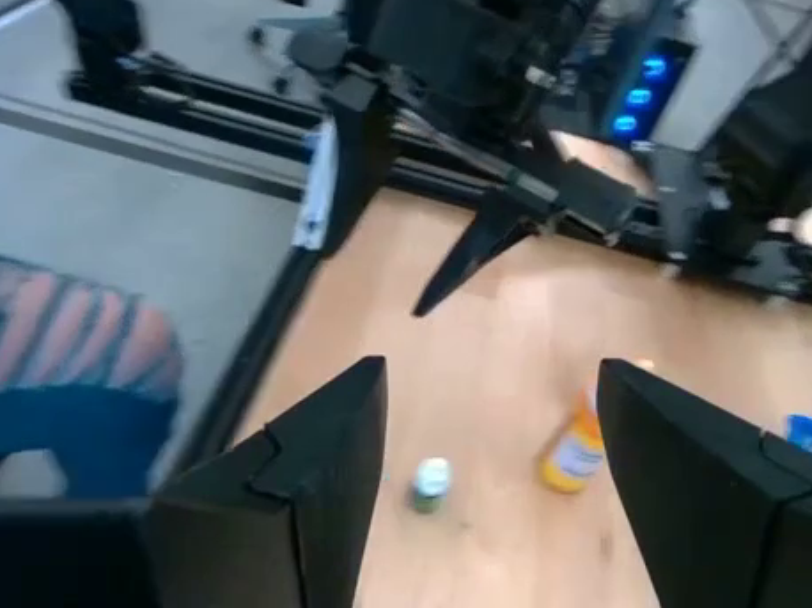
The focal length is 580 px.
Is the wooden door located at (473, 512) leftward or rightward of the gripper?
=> wooden door not found
